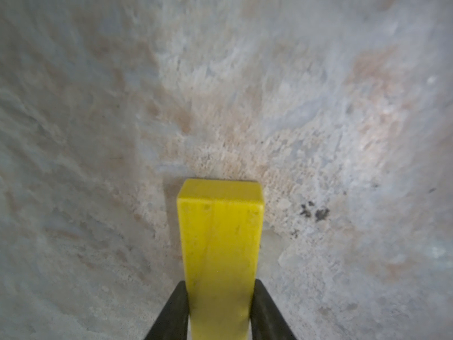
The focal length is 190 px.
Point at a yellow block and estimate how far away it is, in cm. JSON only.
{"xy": [220, 207], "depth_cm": 6.4}
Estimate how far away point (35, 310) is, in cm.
12.5
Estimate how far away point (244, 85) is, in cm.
5.7
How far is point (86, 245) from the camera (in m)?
0.095
